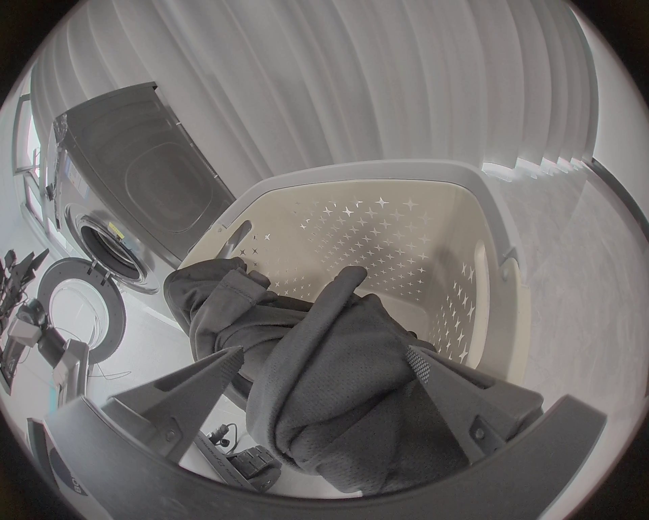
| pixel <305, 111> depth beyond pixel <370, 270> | 7.8 centimetres |
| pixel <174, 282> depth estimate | 18.6 centimetres |
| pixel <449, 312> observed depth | 20.0 centimetres |
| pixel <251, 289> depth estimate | 15.6 centimetres |
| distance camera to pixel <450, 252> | 20.6 centimetres |
